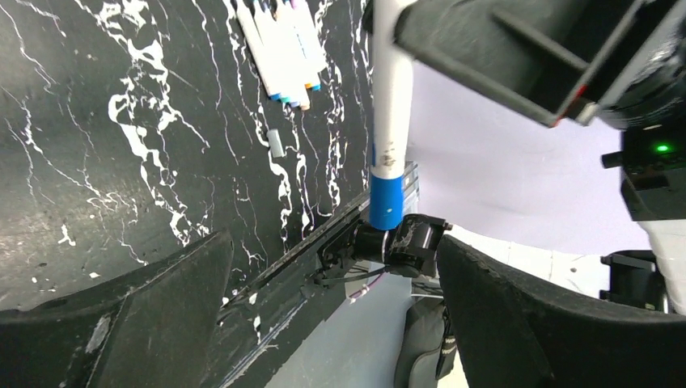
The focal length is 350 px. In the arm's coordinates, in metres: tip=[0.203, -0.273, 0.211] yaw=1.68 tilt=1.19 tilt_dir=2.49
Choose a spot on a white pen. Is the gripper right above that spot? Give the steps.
White pen: pixel (270, 77)
Where the gripper would land: (98, 204)
Gap right in the picture ≈ 0.177 m
Gap up in the picture ≈ 0.117 m
Picture right, in the arm's axes = (cos(yaw), sin(yaw)) = (cos(1.68), sin(1.68)) = (-0.109, 0.994)
Picture up, in the arm's axes = (-sin(yaw), cos(yaw)) = (-0.994, -0.109)
Move = gap right × picture right + gap up × picture up = 0.177 × (-0.109, 0.994) + 0.117 × (-0.994, -0.109) = (-0.136, 0.163) m
New position = tip + move = (0.203, -0.273) + (-0.136, 0.163) = (0.067, -0.110) m
Length of the move = √((-0.136)² + 0.163²) = 0.212 m
Lined up (within 0.02 m)? 0.212 ≥ 0.02, so no
